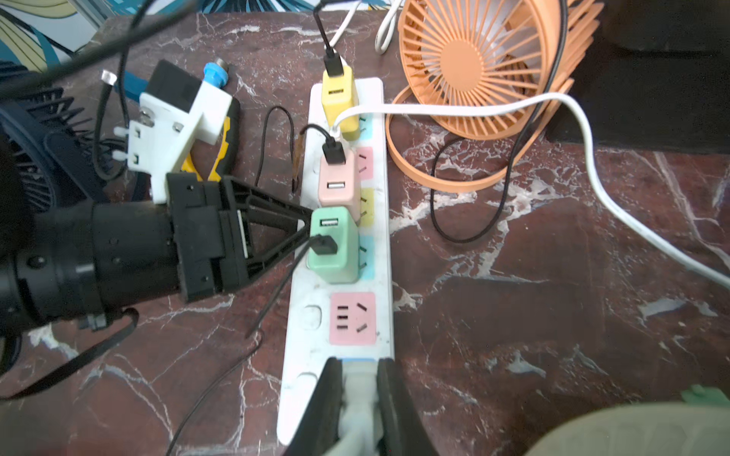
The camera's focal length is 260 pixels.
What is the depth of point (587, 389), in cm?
17.9
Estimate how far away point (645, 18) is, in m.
0.142
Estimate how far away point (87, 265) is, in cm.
12.4
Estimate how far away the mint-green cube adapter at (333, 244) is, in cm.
16.8
